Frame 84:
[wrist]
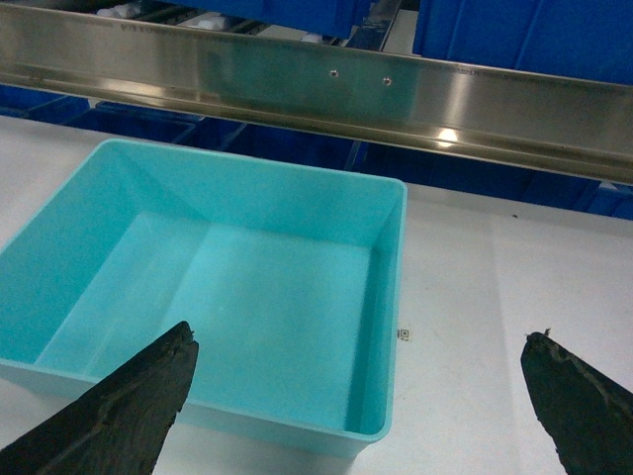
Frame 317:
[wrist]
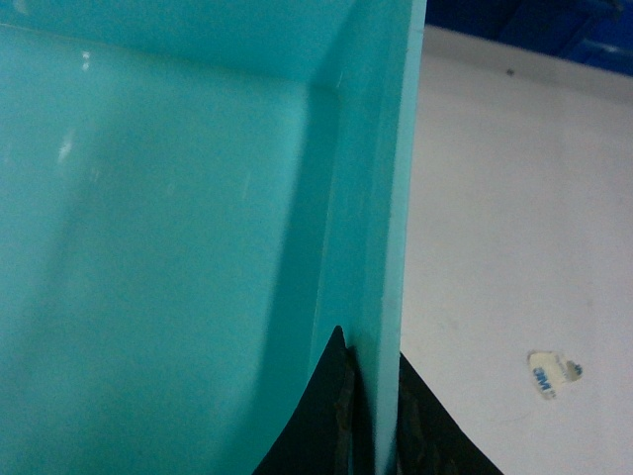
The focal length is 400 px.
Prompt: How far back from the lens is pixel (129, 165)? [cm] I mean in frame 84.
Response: 42.9 cm

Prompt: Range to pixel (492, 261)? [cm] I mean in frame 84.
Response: 45.1 cm

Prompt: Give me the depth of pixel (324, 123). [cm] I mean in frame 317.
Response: 21.0 cm

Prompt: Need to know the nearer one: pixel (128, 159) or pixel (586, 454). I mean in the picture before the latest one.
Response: pixel (586, 454)

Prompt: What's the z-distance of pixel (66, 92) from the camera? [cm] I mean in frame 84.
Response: 50.5 cm

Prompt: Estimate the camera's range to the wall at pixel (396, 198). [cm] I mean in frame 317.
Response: 8.3 cm

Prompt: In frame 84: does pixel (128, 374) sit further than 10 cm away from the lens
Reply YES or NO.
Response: NO

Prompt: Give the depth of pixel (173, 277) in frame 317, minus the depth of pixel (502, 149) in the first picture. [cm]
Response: -26.9 cm

